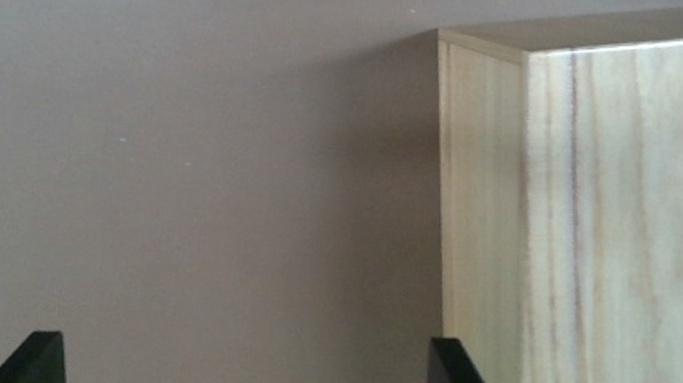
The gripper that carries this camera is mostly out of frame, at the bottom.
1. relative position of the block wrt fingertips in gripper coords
22.1 cm right / 3.7 cm up / 23.2 cm forward.
